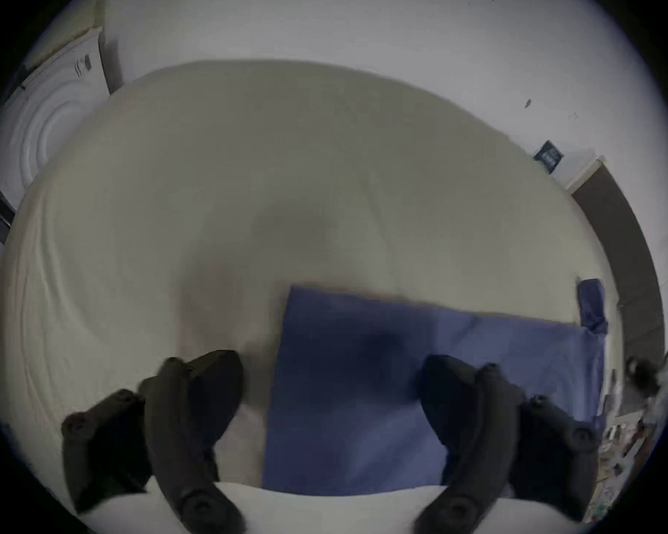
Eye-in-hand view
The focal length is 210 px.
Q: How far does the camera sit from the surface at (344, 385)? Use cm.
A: Approx. 9.9 centimetres
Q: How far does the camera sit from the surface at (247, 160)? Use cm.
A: Approx. 15.3 centimetres
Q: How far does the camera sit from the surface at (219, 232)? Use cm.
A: Approx. 12.1 centimetres
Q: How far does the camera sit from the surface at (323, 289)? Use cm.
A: Approx. 11.9 centimetres
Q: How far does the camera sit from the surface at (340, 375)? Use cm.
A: Approx. 10.1 centimetres
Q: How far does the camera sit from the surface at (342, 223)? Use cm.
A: Approx. 14.2 centimetres
